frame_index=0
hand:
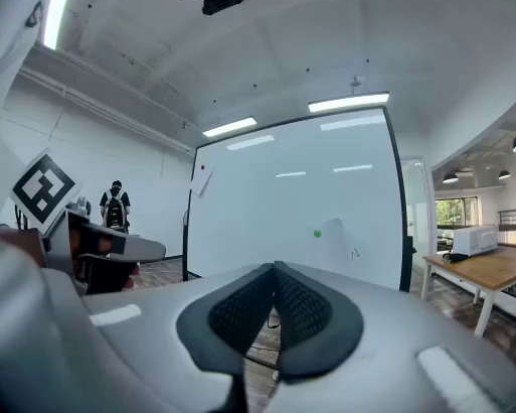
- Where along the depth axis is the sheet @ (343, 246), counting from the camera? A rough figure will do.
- around 0.53 meters
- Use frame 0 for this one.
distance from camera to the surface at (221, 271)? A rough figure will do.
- around 0.82 meters
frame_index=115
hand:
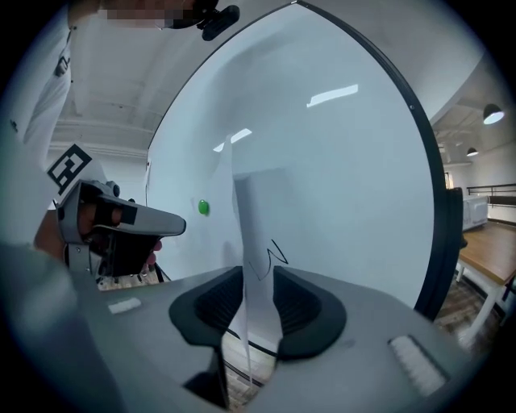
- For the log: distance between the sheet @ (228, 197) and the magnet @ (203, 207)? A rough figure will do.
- around 0.07 meters
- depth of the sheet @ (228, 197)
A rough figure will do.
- around 0.20 meters
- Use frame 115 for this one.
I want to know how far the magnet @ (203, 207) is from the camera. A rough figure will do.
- around 0.23 meters
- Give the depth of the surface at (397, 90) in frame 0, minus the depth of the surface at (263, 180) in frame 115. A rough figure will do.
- 1.53 meters
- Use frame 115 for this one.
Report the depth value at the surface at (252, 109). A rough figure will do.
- around 0.16 meters
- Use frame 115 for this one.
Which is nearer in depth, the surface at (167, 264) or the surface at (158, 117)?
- the surface at (167, 264)
